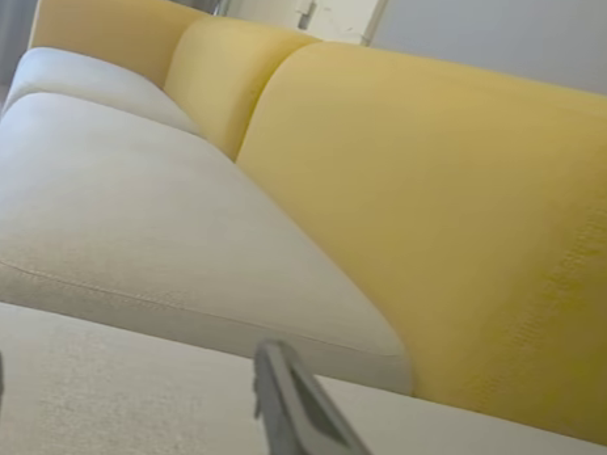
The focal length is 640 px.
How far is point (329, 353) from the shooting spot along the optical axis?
757mm

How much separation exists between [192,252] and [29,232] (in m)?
0.20

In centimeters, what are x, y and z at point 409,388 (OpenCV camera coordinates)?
(13.0, 20.4, 84.9)

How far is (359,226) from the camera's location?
1116 mm

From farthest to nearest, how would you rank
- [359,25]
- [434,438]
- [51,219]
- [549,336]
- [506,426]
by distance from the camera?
1. [359,25]
2. [549,336]
3. [51,219]
4. [506,426]
5. [434,438]

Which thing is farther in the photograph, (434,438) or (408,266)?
(408,266)

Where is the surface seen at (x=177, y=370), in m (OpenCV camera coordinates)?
(-0.088, 0.103, 0.452)

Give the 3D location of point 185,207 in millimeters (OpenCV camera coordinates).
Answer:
(-167, -30, 926)

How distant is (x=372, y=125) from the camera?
3.915 feet

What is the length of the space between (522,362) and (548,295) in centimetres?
8.1

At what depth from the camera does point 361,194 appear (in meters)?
1.14

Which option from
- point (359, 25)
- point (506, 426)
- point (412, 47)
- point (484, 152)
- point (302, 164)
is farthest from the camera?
point (359, 25)

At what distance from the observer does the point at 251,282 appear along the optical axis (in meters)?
0.76

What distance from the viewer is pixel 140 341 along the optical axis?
478 millimetres

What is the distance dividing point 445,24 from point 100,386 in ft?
5.02

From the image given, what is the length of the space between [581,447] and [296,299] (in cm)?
31.5

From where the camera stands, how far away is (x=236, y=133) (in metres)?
1.84

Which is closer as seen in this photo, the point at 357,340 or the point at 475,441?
the point at 475,441

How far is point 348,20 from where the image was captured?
7.056 ft

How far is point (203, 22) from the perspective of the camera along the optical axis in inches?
104.42

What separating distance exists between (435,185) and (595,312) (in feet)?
0.90

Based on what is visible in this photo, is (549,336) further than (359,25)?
No

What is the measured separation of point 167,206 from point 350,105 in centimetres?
50.6
